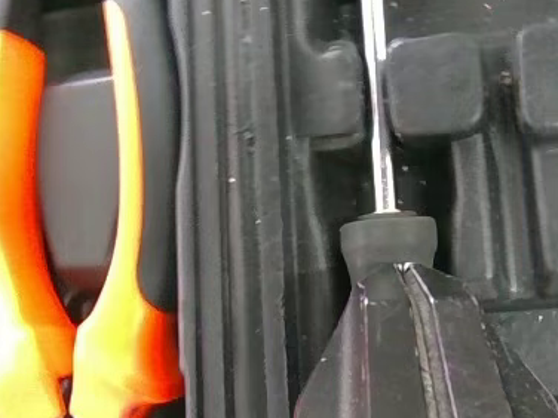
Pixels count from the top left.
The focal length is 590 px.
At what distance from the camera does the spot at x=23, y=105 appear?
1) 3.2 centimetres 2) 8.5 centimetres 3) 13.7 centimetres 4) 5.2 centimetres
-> 3
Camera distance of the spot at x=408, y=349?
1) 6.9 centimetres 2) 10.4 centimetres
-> 1
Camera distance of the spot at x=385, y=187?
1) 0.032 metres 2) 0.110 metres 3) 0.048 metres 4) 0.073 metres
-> 2
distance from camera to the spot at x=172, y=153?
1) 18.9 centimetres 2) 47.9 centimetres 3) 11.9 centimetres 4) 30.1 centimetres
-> 3
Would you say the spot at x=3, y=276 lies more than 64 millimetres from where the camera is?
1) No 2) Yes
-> 2
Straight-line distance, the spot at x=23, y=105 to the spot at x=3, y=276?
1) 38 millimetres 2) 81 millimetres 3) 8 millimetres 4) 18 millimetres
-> 1
